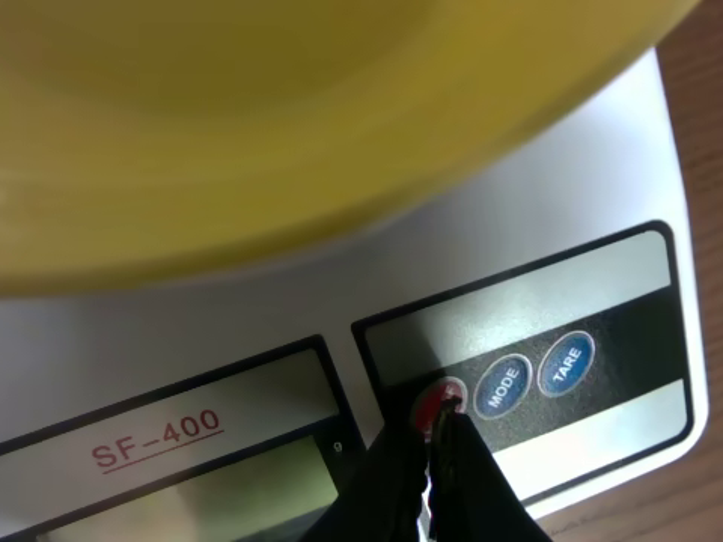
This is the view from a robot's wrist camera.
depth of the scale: 0.10 m
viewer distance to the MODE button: 0.10 m
